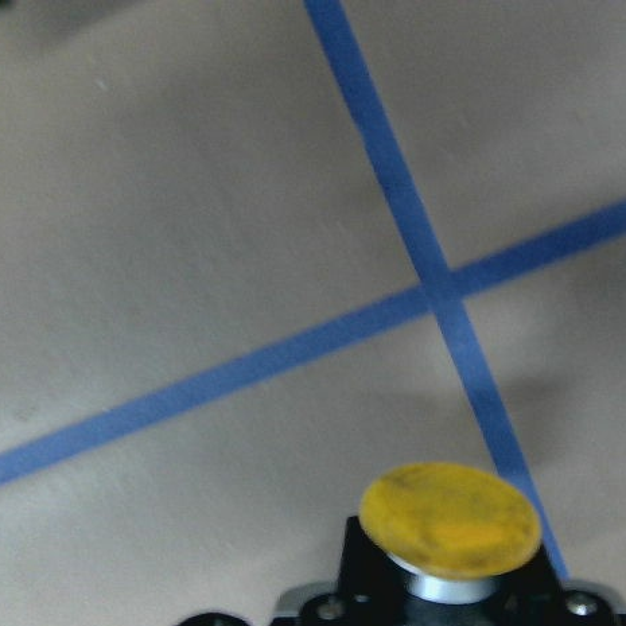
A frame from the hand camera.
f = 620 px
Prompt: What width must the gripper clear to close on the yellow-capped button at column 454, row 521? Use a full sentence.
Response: The breadth of the yellow-capped button at column 454, row 521 is about 39 mm.

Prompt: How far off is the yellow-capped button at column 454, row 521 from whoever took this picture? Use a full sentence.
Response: The yellow-capped button at column 454, row 521 sits 134 mm from the camera.

